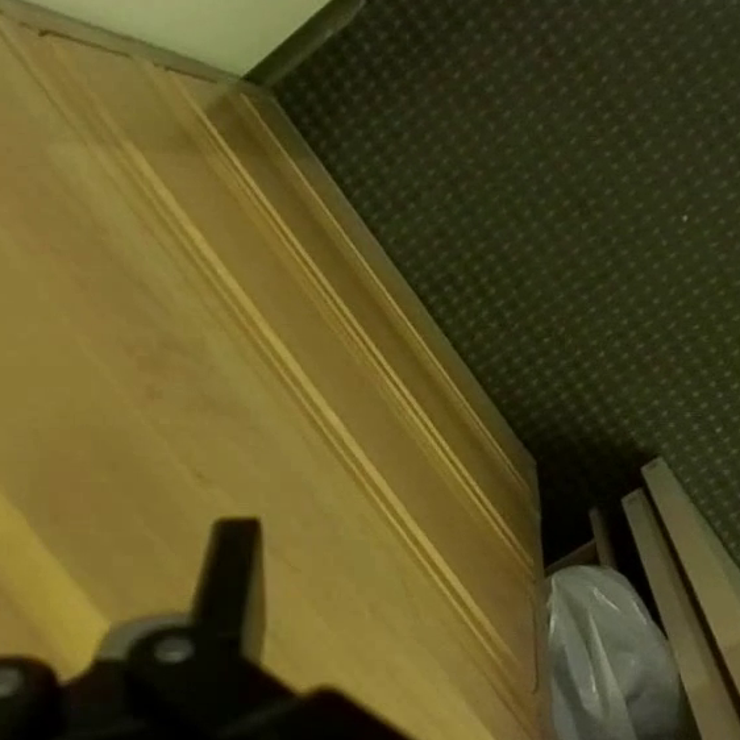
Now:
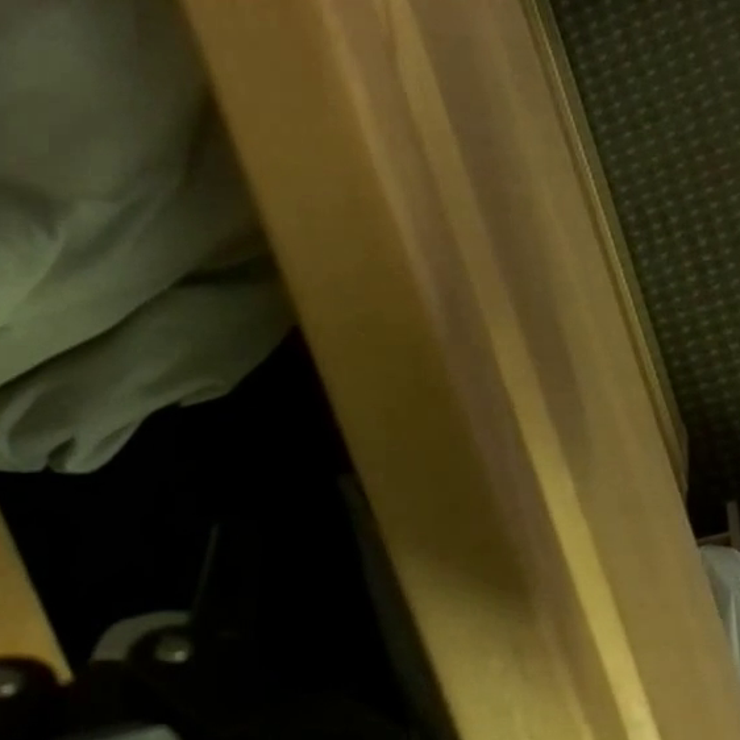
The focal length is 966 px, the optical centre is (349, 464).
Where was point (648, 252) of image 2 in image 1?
[448, 312]
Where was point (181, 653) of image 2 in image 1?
on the gripper
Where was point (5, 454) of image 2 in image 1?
out of view
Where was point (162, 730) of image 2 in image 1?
on the gripper
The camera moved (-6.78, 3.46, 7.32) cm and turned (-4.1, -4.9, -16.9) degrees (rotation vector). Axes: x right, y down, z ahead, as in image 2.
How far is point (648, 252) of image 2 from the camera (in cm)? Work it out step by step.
In image 1: (448, 312)
Lens distortion: small
Without the rotation = (448, 312) rotated by (4.1, 4.9, 16.9) degrees = (585, 287)
Disparity in x = 585 − 648 = -63 px
Pixels from centre = 585 − 349 = 236 px
Depth = (focal length × move right − pixels from centre × move ahead) / disparity = (966 × (-6.78) − 236 × 7.32) / (-63) = (-6549.48 − 1727.52) / (-63) = -8277 / (-63) = 131.4 cm
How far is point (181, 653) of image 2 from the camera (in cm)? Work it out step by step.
In image 1: it moves with the camera, so can't triangulate
Depth ≈ 11.4 cm
